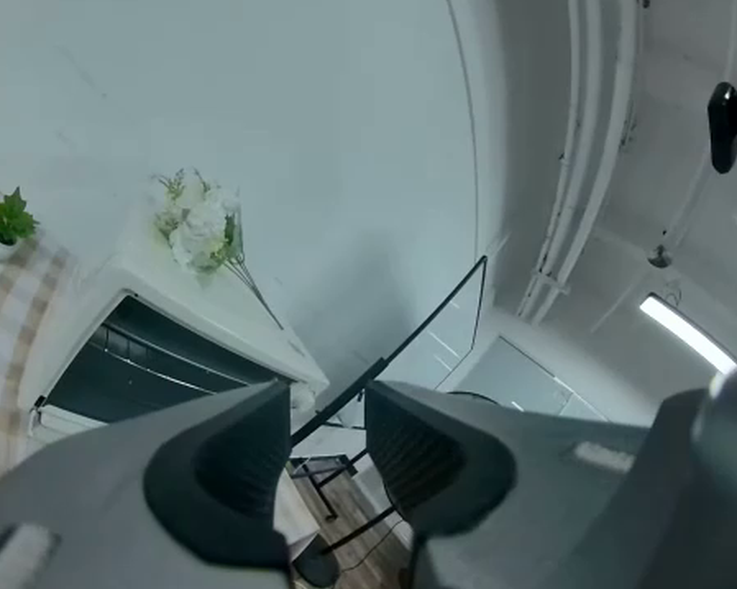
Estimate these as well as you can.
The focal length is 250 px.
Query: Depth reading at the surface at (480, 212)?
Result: 146.3 cm
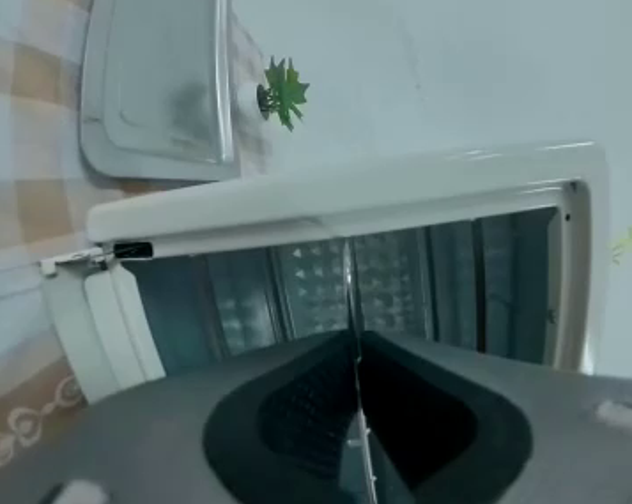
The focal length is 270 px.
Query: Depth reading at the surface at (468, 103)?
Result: 41.4 cm
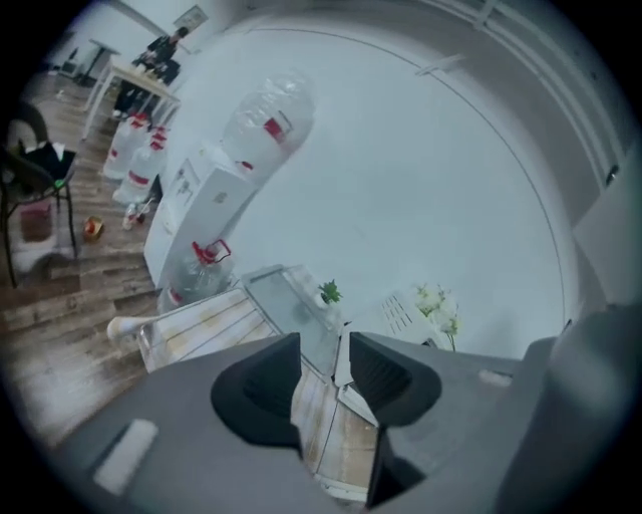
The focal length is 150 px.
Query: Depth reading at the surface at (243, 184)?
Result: 63.6 cm
